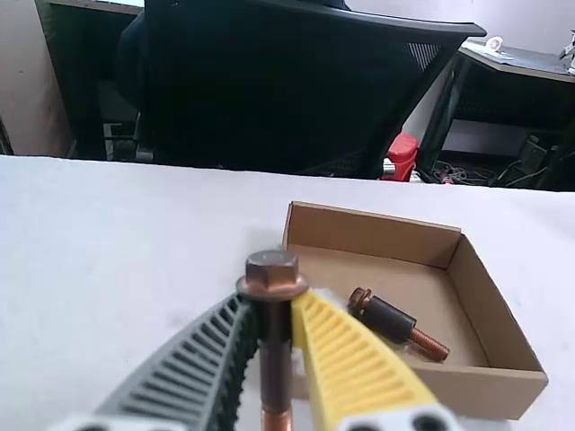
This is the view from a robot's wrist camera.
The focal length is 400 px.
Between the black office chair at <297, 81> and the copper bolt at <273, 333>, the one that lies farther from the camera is the black office chair.
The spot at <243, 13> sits 48.9 centimetres from the camera.
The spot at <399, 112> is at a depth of 67.3 centimetres.
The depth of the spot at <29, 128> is 94.4 centimetres.
